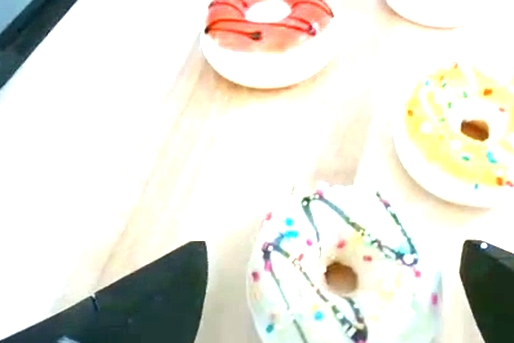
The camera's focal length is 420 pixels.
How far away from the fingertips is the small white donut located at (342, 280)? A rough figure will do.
6 millimeters
